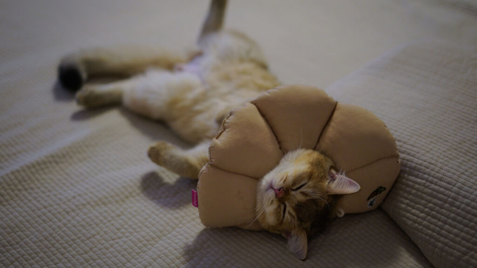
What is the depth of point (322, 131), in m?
0.741
